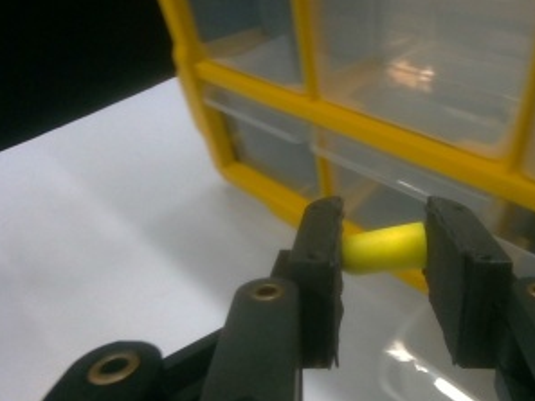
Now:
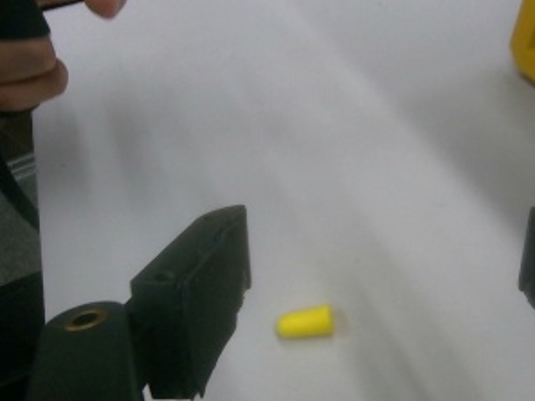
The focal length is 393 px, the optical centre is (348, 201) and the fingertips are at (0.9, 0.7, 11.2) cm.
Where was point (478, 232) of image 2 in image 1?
[191, 308]
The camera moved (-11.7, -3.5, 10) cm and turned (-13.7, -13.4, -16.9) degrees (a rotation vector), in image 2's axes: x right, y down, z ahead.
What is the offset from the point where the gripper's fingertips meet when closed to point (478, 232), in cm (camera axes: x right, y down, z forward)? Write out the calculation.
Match in image 1: (191, 308)
Lens distortion: small
Corrected for the turn = (191, 308) rotated by (13.7, 13.4, 16.9) degrees = (283, 176)
Shift in x = 283 - 478 = -195 px
Pixels from centre = 283 - 348 = -65 px
Depth = (focal length · move right - pixels from centre · move ahead) / shift = (393 · (-11.7) - (-65) · 10) / (-195) = (-4598.1 - (-650)) / (-195) = -3948.1 / (-195) = 20.2 cm
Right of the camera = (x - centre x) · depth / focal length = (478 - 348) · 20.2 / 393 = 6.7 cm
Down from the camera = (y - centre y) · depth / focal length = (232 - 201) · 20.2 / 393 = 1.6 cm
Offset = (right, down, depth) - fingertips = (6.7, 1.6, 20.2) - (0.9, 0.7, 11.2) = (5.8, 0.9, 9.0) cm
Between the fingers? no
